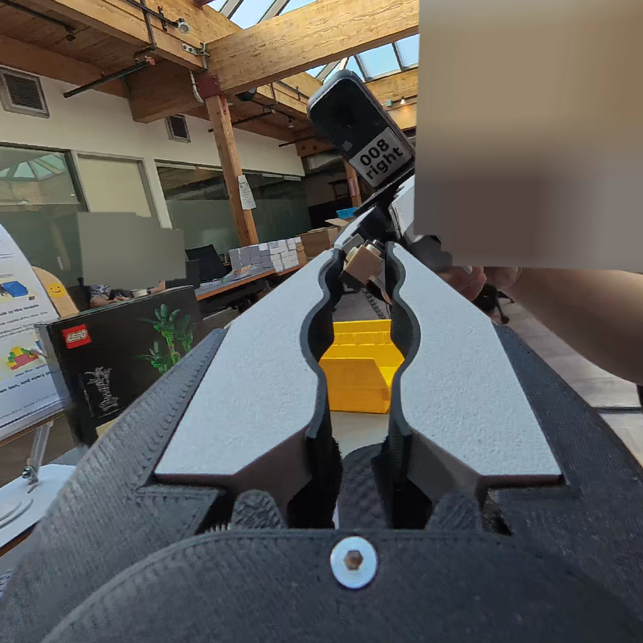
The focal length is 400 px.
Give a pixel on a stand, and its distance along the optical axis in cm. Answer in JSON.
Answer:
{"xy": [33, 459], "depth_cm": 68.9}

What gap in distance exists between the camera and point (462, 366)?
0.082 metres

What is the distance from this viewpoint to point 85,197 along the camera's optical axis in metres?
4.799

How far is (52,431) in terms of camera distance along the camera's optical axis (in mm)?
3026

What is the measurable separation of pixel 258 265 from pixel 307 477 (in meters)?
3.730

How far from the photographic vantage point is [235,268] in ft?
12.511

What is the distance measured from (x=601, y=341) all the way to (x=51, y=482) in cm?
79.1

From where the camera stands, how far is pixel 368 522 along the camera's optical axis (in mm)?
403

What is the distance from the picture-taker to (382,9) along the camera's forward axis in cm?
384.1

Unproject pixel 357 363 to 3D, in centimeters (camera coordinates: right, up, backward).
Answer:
(6.3, -6.3, -64.2)

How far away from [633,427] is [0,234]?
2.113 meters

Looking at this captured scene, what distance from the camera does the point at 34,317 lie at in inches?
25.62

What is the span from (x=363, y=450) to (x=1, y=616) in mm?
516

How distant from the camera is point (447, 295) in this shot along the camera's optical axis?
10.2cm

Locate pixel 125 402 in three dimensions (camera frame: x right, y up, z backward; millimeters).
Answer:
(-257, -104, -581)
